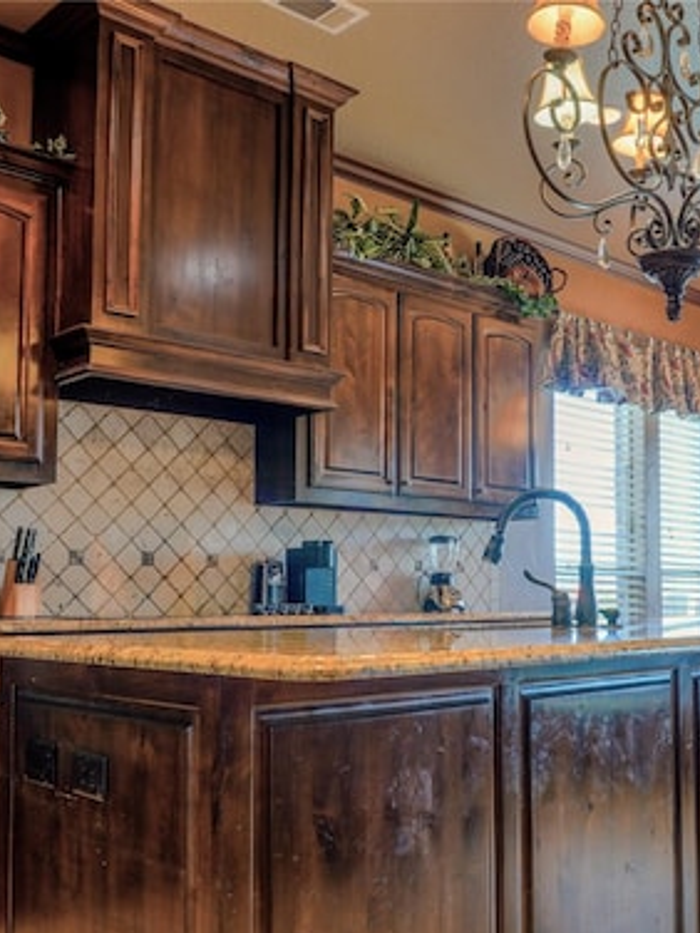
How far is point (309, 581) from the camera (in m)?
4.496
